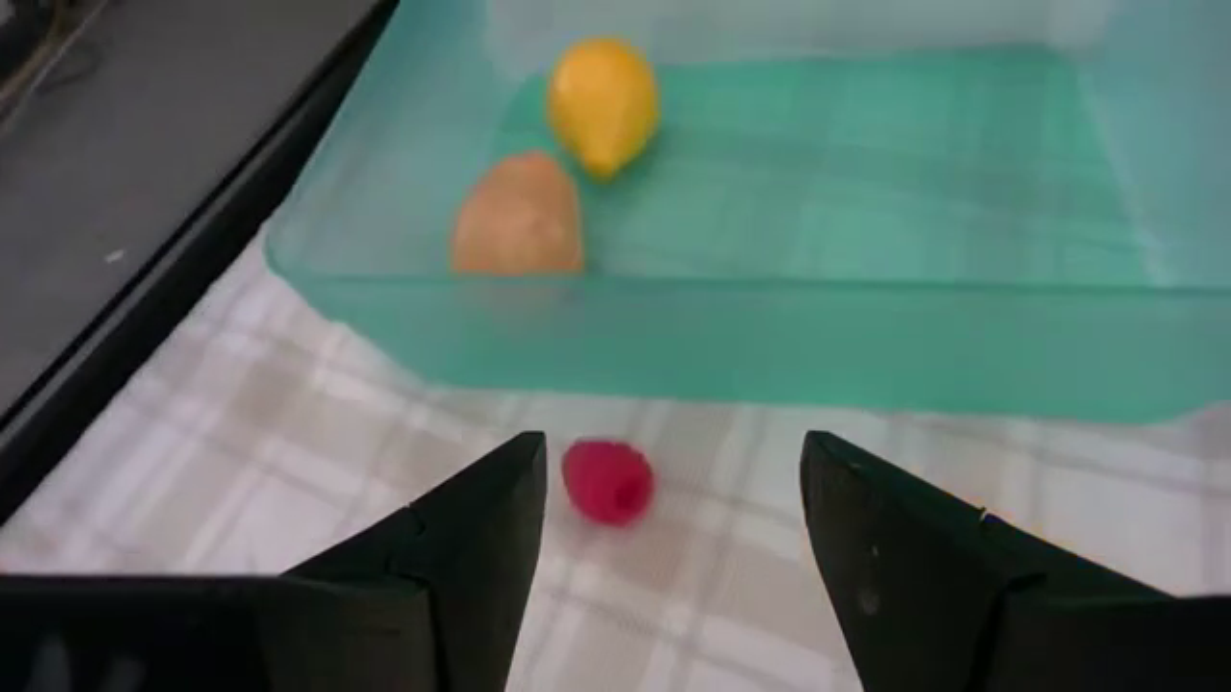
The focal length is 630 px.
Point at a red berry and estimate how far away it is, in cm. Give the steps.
Position in the image: (608, 473)
Opposite edges: (566, 483), (653, 483)
Size in pixels = 653 - 566 = 87 px
Physical size ≈ 2.4 cm
Depth = focal length × physical size / size in pixels = 630 × 2.4 / 87 = 17.4 cm
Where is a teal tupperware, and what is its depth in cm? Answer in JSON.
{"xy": [908, 229], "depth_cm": 21.0}
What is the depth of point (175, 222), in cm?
25.8
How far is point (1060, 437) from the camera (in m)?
0.166
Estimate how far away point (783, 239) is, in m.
0.215
